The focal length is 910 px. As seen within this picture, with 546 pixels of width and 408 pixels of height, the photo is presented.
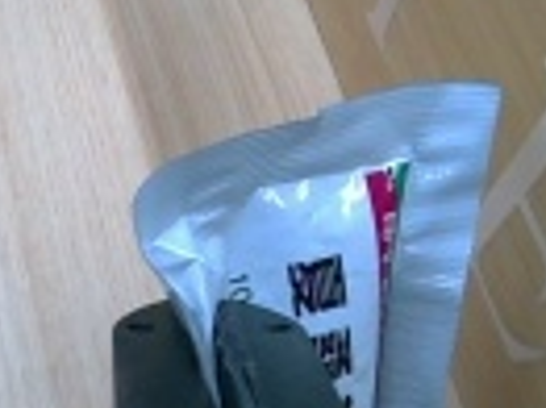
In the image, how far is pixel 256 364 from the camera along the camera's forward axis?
8.7cm

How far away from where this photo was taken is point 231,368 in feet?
0.28

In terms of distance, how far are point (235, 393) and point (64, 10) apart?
12.0cm

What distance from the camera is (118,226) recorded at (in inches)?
6.22

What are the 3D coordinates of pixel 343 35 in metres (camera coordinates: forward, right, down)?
(0.179, 0.012, -0.031)

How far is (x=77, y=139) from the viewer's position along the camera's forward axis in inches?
6.56

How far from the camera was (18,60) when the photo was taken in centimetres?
17.4

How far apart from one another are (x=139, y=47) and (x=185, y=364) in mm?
103

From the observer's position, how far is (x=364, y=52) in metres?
0.17

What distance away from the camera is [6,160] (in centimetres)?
16.1

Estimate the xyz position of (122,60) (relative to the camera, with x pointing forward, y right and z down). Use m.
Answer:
(0.178, -0.030, -0.028)

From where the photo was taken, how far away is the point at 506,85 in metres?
0.13

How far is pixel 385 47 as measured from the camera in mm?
163

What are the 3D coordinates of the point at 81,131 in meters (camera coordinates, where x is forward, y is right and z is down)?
(0.168, -0.036, -0.014)
